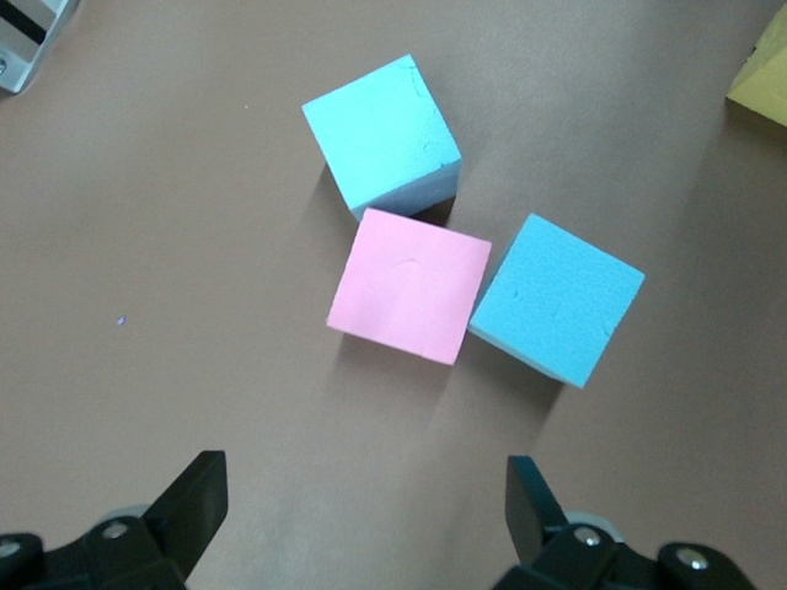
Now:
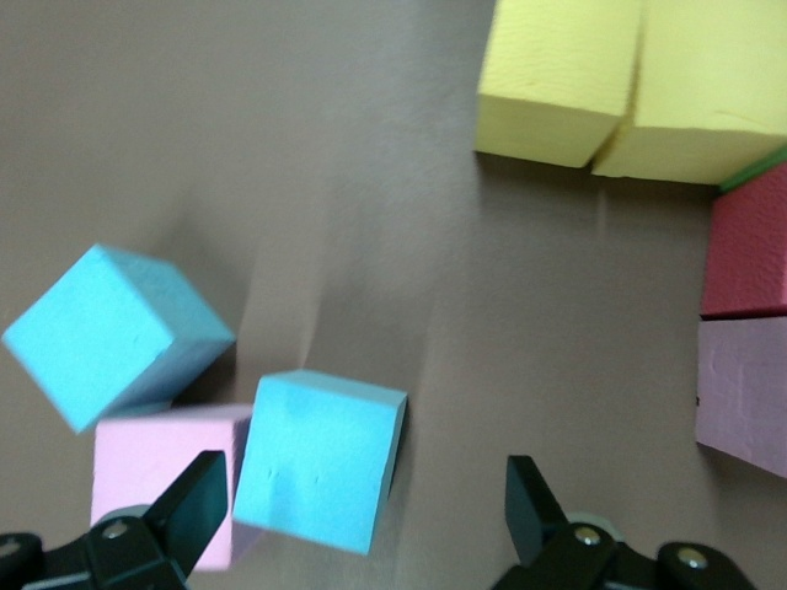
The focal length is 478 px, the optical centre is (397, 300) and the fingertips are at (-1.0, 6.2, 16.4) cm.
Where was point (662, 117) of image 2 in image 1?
out of view
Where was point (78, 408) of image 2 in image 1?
[353, 190]
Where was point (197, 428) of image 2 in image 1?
[459, 239]
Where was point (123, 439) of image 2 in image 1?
[387, 229]
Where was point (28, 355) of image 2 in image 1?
[319, 132]
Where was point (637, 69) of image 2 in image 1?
out of view
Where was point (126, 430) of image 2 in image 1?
[392, 222]
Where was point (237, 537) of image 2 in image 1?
[465, 342]
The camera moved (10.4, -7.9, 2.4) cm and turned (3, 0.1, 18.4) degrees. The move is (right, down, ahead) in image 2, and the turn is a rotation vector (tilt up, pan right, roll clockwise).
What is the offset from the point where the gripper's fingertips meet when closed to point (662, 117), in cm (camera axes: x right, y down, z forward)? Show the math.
Match in image 1: out of view, so can't triangulate
Estimated depth ~ 19.2 cm
Right of the camera ~ 10.8 cm
Down from the camera ~ -7.4 cm
Offset = (right, down, depth) - fingertips = (10.8, -7.4, 19.2) - (-1.0, 6.2, 16.4) = (11.8, -13.6, 2.8) cm
Would the fingertips close on that exact spot? no
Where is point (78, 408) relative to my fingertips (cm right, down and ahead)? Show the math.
Match in image 1: (353, 190)
Lens distortion: small
Without the rotation = (353, 190) rotated by (-3, -0.1, -18.4) degrees = (324, 235)
Shift in x = 324 - 78 = 246 px
Pixels from centre = 324 - 397 = -73 px
Depth = (focal length * move right - pixels from centre * move ahead) / shift = (478 * 10.4 - (-73) * 2.4) / 246 = (4971.2 - (-175.2)) / 246 = 5146.4 / 246 = 20.9 cm
Right of the camera ~ -14.1 cm
Down from the camera ~ 4.8 cm
Offset = (right, down, depth) - fingertips = (-14.1, 4.8, 20.9) - (-1.0, 6.2, 16.4) = (-13.1, -1.4, 4.5) cm
Would the fingertips close on that exact spot? no
